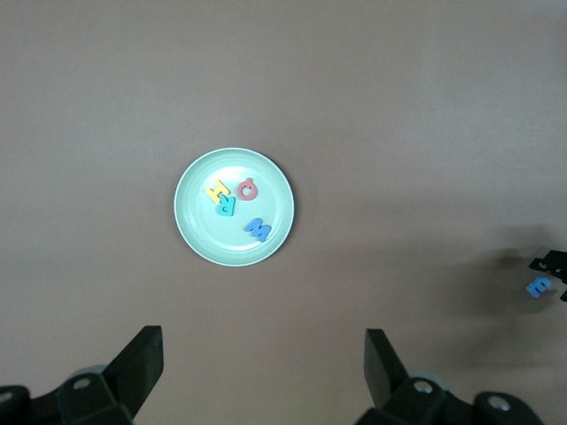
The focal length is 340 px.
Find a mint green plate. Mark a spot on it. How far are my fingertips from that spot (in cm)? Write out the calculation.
Where the fingertips would meet: pixel (264, 346), depth ~ 16.4 cm
Mint green plate: pixel (219, 236), depth ~ 59.8 cm
Ahead = object depth - fingertip depth = 59.8 - 16.4 = 43.4 cm
Right of the fingertips ~ -10.6 cm
Down from the fingertips ~ -2.6 cm
Total distance = sqrt(ahead**2 + right**2 + down**2) = sqrt(43.4**2 + (-10.6)**2 + (-2.6)**2) = 44.8 cm
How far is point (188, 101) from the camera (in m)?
0.57
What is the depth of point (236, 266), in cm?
58.8
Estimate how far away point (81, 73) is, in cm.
56.7
